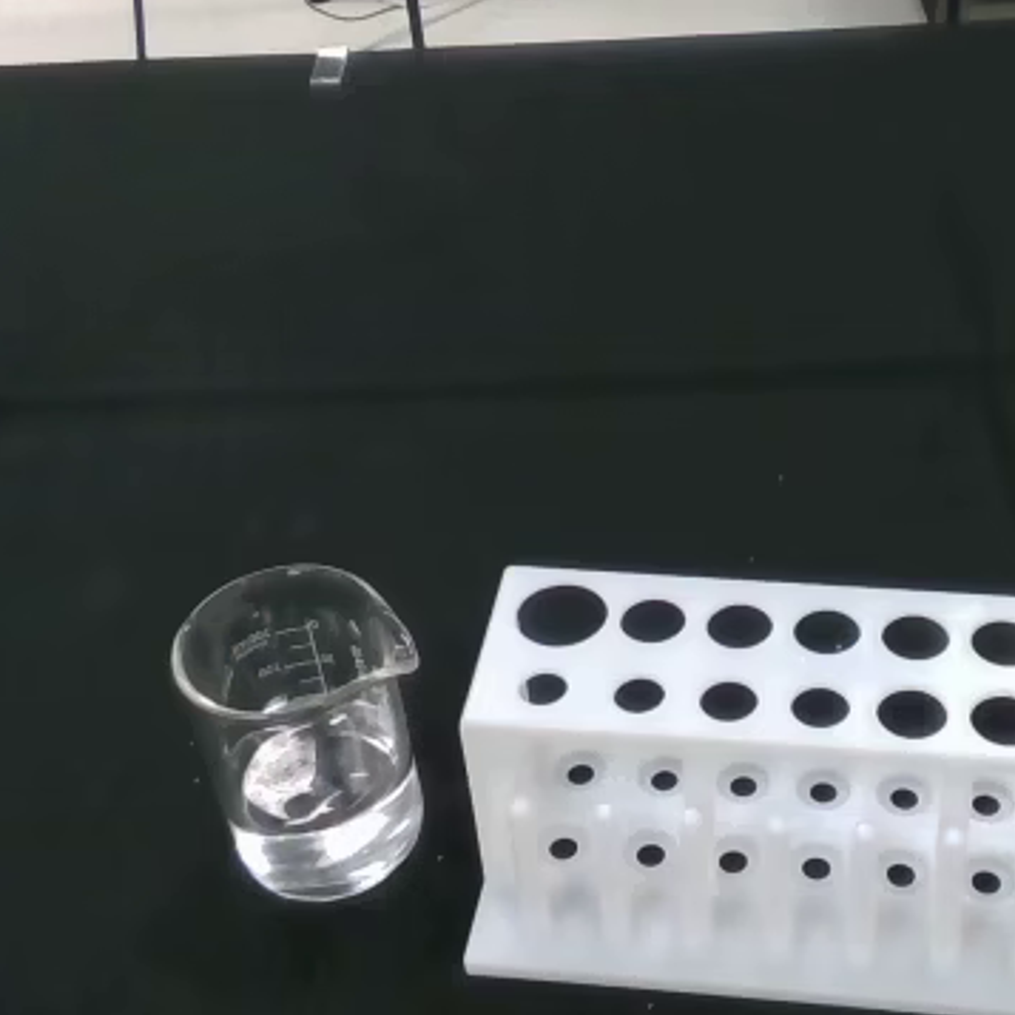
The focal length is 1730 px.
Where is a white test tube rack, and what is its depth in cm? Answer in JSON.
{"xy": [823, 814], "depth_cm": 54.7}
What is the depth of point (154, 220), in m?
0.92
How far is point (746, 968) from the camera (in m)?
0.57
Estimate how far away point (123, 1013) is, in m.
0.57
